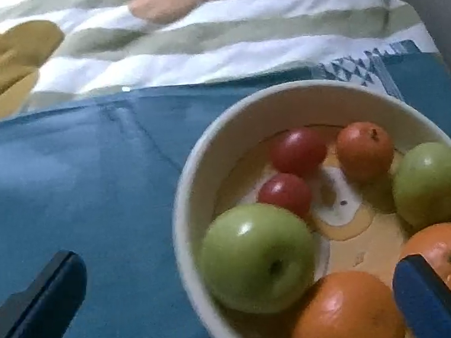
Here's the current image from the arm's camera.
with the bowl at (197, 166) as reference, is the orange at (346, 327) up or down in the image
down
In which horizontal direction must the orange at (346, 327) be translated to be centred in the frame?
left
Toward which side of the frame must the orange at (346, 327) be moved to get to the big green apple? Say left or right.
left
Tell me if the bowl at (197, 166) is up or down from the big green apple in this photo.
up
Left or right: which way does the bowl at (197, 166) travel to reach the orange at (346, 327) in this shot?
right
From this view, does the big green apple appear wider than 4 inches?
no
